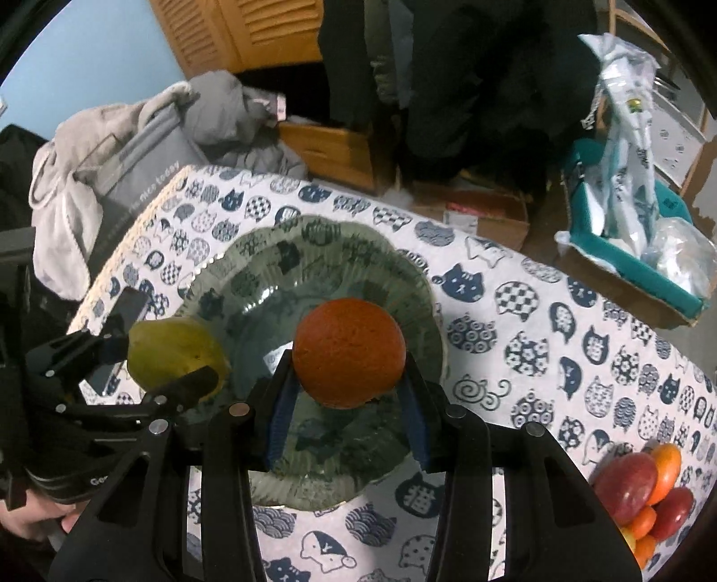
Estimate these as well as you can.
If you listed the objects in the order a Hebrew reader scans a line, which comes last, the yellow fruit at 170,348 or the orange at 349,348?
[A] the yellow fruit
[B] the orange

A

If the yellow fruit at 170,348 and the orange at 349,348 were towed in a line straight toward the camera, would the orange at 349,348 be in front?
[A] yes
[B] no

A

If we keep only the pixel columns to the left of the yellow fruit at 170,348's center, is the orange at 349,348's center kept?
[A] no
[B] yes

A

Suppose a depth sensor read the yellow fruit at 170,348 as exactly as far away as the orange at 349,348, and the reading for the orange at 349,348 was accurate. Was the reading for the yellow fruit at 170,348 too low or too high?
[A] too high
[B] too low

B

